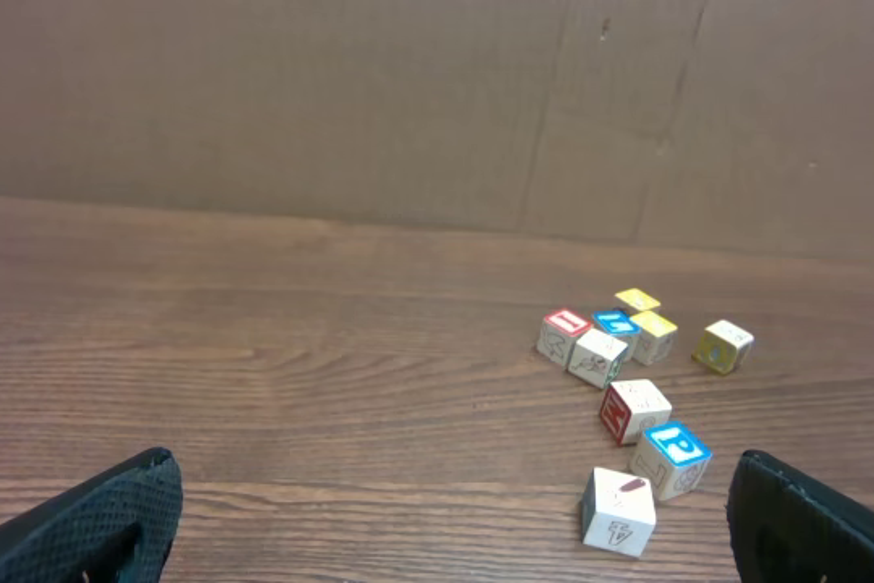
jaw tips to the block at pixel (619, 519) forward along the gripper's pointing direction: 12 centimeters.
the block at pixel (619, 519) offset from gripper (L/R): 9 centimeters to the right.
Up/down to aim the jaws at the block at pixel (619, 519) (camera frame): Down.
